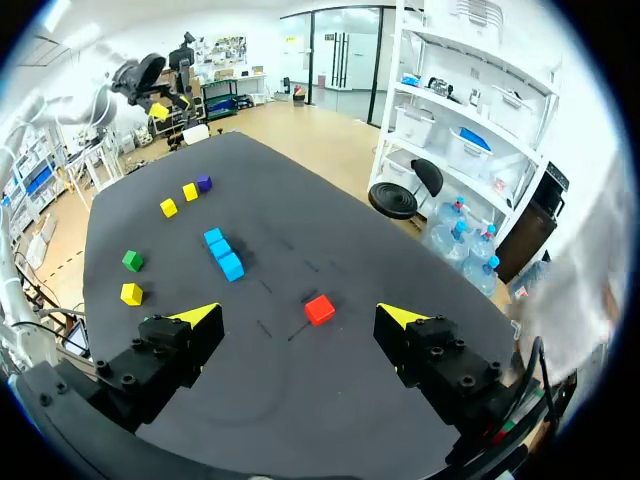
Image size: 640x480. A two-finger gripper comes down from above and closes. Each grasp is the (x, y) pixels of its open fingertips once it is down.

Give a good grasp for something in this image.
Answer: [[219, 277], [246, 263]]

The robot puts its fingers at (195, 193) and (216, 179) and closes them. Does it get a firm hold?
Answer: No

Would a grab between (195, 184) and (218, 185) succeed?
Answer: Yes

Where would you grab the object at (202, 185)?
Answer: [[194, 186], [217, 186]]

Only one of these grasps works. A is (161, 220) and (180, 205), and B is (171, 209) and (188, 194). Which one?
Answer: A

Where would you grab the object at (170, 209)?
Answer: [[158, 219], [184, 204]]

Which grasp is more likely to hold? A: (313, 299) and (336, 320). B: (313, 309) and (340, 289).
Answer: A

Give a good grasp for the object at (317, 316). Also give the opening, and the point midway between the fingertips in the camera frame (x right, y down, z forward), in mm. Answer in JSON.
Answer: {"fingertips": [[299, 324], [336, 303]], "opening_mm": 66, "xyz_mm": [18, 119, 295]}

